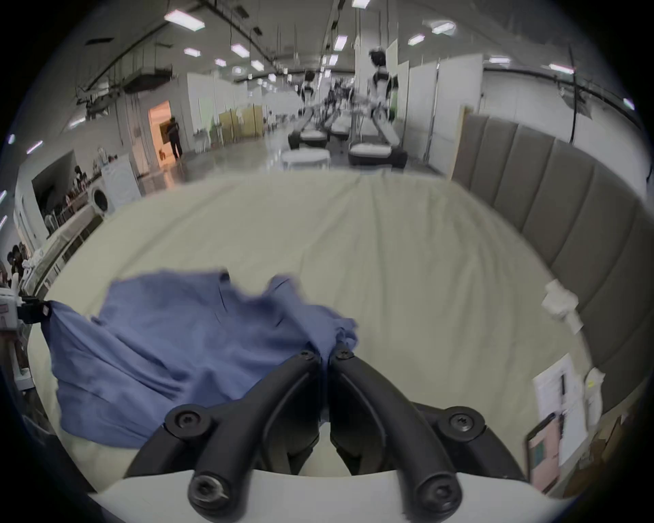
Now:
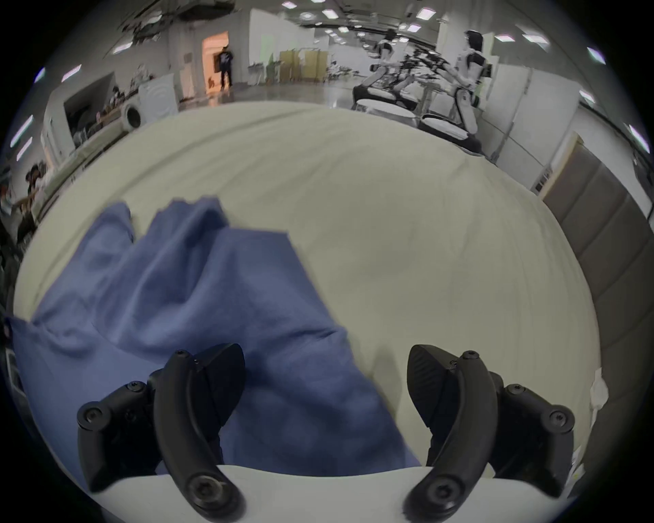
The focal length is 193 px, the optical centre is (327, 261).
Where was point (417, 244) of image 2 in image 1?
[285, 249]
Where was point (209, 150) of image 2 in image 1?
[180, 228]
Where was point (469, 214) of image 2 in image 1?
[333, 221]
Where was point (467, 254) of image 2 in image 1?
[319, 244]
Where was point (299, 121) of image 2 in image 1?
[232, 195]
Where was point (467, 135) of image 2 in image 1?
[391, 149]
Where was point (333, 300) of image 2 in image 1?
[241, 278]
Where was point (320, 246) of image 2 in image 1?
[237, 261]
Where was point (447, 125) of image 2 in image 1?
[370, 148]
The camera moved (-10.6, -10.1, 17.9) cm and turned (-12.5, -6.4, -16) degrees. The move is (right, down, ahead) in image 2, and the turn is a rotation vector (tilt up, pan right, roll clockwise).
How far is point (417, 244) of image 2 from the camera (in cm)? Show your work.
Match in image 1: (285, 249)
Lens distortion: too large to triangulate
Depth ≈ 17.1 cm
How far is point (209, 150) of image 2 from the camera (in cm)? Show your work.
Match in image 1: (180, 228)
Lens distortion: too large to triangulate
Depth ≈ 25.3 cm
